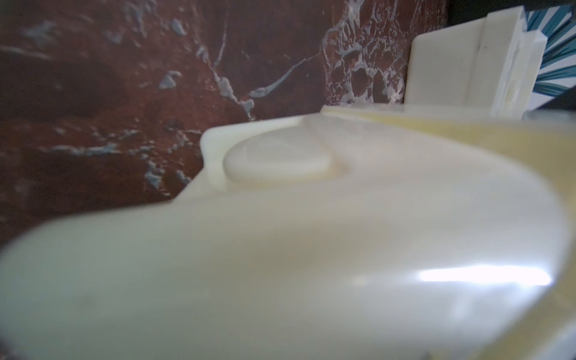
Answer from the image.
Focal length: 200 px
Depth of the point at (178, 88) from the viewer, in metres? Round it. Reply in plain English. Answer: The point at (178, 88) appears at a camera distance of 0.09 metres.
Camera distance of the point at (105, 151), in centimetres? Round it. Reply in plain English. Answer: In camera coordinates, the point at (105, 151) has a depth of 8 centimetres.
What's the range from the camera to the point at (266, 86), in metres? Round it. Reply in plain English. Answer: The point at (266, 86) appears at a camera distance of 0.11 metres.
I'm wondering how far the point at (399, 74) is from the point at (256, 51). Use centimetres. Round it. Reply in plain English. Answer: The Euclidean distance from the point at (256, 51) to the point at (399, 74) measures 17 centimetres.
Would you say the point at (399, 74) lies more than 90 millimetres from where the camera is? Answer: yes
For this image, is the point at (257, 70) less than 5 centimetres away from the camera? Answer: no
